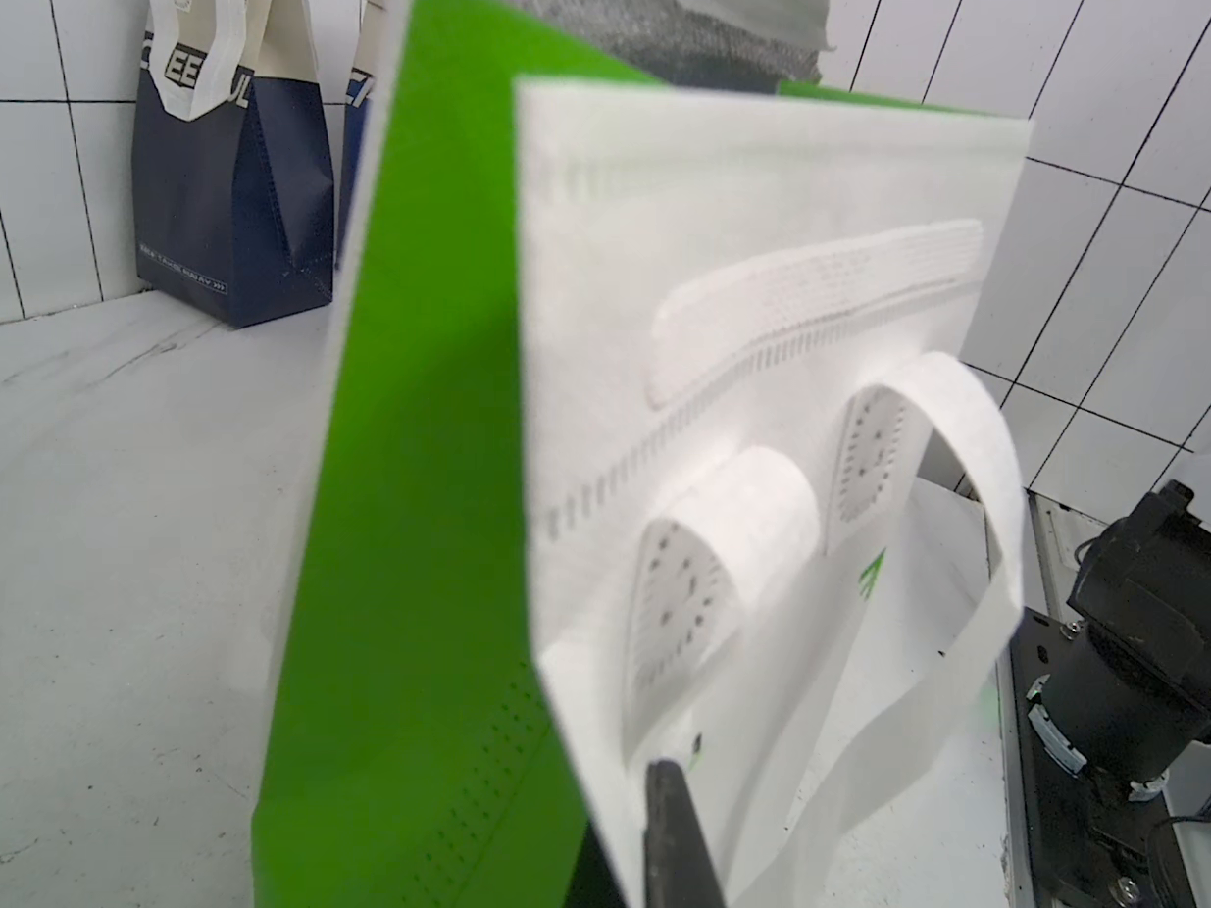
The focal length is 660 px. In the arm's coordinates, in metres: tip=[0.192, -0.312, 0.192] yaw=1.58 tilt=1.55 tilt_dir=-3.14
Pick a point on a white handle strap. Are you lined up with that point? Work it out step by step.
White handle strap: pixel (944, 387)
Spot straight below the gripper: (621, 791)
Offset right in the picture ≈ 0.063 m
Offset up in the picture ≈ 0.067 m
Picture right, in the arm's axes = (cos(yaw), sin(yaw)) = (cos(1.58), sin(1.58)) = (-0.009, 1.000)
Picture up, in the arm's axes = (-sin(yaw), cos(yaw)) = (-1.000, -0.009)
Move = offset right * picture right + offset up * picture up = 0.063 * (-0.009, 1.000) + 0.067 * (-1.000, -0.009) = (-0.068, 0.062) m
Goal = tip + move = (0.192, -0.312) + (-0.068, 0.062) = (0.124, -0.250) m
Length of the move = sqrt((-0.068)^2 + 0.062^2) = 0.092 m
Lined up (within 0.02 m)? 0.092 >= 0.02, so no
